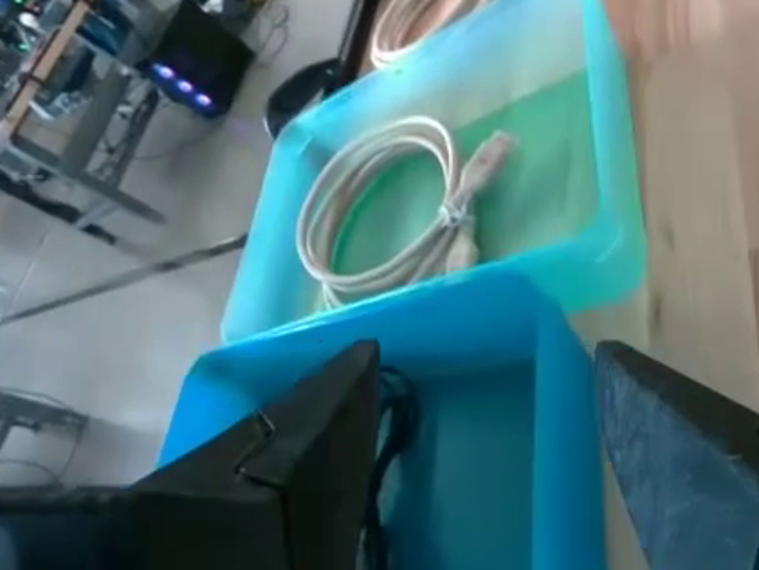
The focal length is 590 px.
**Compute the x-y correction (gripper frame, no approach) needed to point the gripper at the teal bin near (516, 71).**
The alignment correction needed for the teal bin near (516, 71) in gripper coordinates is 3.8cm right and 4.9cm up.

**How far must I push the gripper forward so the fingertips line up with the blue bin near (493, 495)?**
Roughly 12.6cm.

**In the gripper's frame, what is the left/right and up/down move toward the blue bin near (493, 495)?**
It's 1.4cm right and 13.8cm down in the gripper's frame.

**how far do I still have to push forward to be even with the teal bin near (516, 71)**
About 30.7cm, forward only.

